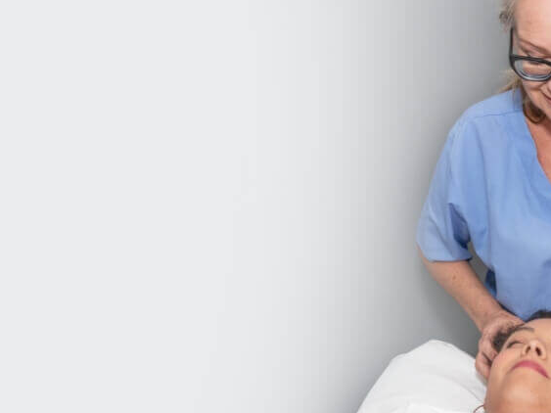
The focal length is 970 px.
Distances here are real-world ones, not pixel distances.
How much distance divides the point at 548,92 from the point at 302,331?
55 cm

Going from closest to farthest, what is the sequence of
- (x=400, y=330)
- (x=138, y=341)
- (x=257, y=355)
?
(x=138, y=341) → (x=257, y=355) → (x=400, y=330)

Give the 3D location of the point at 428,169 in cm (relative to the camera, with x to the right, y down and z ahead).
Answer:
(31, -7, 195)

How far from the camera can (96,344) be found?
104cm

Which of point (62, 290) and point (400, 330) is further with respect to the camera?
point (400, 330)

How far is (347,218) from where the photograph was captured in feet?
5.31

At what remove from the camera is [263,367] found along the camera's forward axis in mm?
1389

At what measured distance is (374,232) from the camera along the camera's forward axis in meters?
1.74

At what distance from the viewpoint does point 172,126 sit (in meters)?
1.13

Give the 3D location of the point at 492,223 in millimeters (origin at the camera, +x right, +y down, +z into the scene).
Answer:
(397, 31, 1751)

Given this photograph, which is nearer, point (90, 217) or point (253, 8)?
point (90, 217)

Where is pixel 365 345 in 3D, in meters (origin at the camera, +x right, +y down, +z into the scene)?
(0.16, 0.25, 1.77)

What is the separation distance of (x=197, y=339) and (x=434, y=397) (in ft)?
2.09

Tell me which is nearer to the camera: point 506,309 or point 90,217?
point 90,217

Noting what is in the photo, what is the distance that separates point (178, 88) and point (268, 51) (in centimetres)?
22

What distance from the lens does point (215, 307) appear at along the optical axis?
1247mm

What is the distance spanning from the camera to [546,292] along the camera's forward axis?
1.76 metres

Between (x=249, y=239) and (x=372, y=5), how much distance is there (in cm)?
53

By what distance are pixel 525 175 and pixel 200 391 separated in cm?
79

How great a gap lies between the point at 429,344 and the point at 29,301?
111 centimetres

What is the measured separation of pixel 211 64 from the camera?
3.93ft

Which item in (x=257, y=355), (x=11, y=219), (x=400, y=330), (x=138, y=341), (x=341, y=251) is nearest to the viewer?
(x=11, y=219)

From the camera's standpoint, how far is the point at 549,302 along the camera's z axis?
1.77 metres
